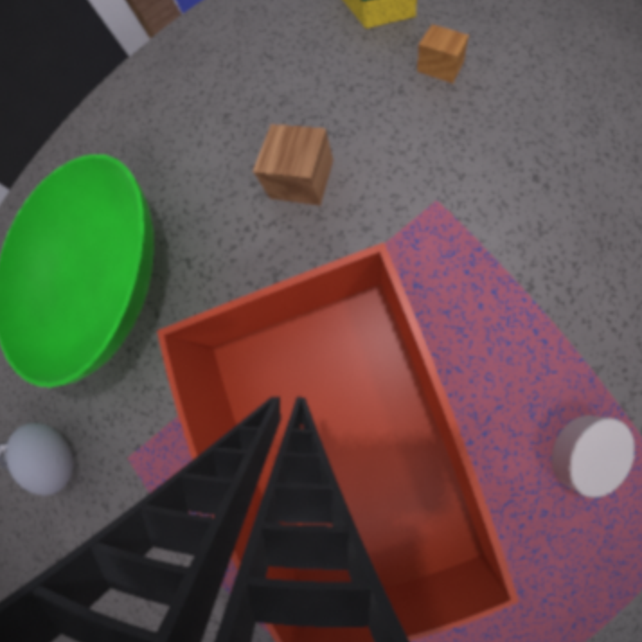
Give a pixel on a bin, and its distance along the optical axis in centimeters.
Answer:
(362,432), 21.6 centimeters

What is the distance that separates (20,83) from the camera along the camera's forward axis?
0.77m

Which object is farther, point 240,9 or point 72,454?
point 240,9

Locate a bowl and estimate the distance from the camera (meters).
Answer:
[74, 272], 0.274 meters

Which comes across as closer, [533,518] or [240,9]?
[533,518]

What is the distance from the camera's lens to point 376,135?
0.25 meters

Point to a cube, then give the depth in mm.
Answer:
(295, 164), 213 mm

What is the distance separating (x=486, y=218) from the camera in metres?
0.23

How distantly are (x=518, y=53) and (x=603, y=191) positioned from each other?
0.514 ft

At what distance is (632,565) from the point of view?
0.17 meters

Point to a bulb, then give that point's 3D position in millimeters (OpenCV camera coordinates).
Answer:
(36, 459), at (-209, 108, 205)

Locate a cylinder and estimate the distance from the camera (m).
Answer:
[592,455], 0.165 m

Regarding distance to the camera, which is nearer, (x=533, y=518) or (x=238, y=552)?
(x=238, y=552)

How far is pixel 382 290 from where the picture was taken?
22.7 centimetres

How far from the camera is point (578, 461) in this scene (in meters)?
0.17

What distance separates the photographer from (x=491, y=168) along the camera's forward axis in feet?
0.75

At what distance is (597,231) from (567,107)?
0.389 feet

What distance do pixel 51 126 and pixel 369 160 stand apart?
1416 mm

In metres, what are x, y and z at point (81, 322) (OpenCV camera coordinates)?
(-0.199, 0.007, 0.264)

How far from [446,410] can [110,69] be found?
1.54 m

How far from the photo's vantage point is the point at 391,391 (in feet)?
0.71

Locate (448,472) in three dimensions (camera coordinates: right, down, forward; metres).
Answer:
(0.075, 0.094, 0.203)
